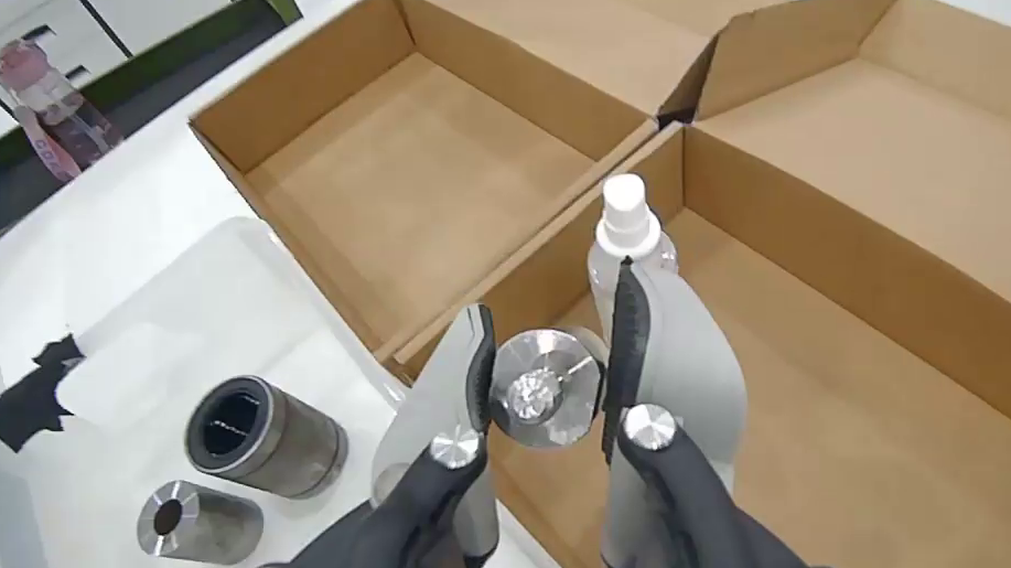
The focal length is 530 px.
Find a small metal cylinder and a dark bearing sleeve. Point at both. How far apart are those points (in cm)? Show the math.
Small metal cylinder: pixel (195, 524), depth: about 26.1 cm
Dark bearing sleeve: pixel (266, 437), depth: about 25.5 cm
Gap in the image plane: about 6.3 cm
Depth gap = 26.1 - 25.5 = 0.6 cm
Total distance = sqrt(gap in the image plane^2 + depth gap^2) = sqrt(6.3^2 + 0.6^2) = 6.3 cm
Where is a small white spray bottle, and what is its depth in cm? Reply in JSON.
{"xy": [627, 222], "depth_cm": 19.9}
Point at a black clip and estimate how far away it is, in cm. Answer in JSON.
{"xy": [39, 396], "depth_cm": 26.8}
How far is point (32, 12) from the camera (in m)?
1.54
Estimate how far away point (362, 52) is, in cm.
47.9
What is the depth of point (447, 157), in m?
0.43
